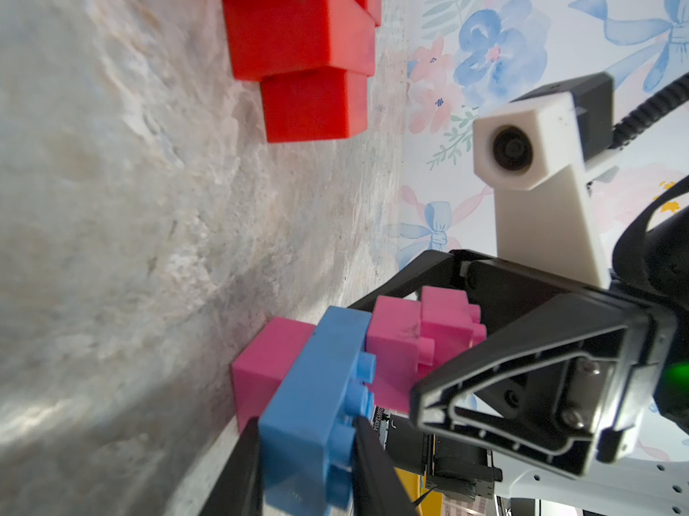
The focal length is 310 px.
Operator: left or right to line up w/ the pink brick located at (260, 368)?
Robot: left
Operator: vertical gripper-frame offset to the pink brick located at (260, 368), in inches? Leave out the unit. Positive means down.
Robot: -0.5
